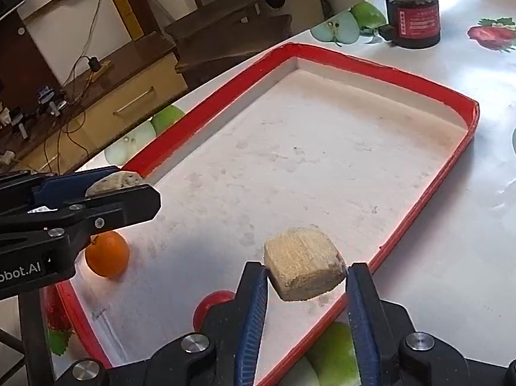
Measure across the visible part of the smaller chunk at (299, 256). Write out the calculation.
Real size ~ 2.5 cm
Opposite edges: (286, 230), (319, 295)
Apparent size = sqrt((319 - 286)**2 + (295 - 230)**2) = 73 px
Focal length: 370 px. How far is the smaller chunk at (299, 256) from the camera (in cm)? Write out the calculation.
Depth = focal length * real size / apparent size = 370 * 2.5 / 73 = 12.7 cm
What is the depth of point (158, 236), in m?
0.258
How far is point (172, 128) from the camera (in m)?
0.297
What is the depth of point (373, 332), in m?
0.081
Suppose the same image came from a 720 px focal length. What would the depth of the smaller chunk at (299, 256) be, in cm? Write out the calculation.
Depth = focal length * real size / apparent size = 720 * 2.5 / 73 = 24.7 cm
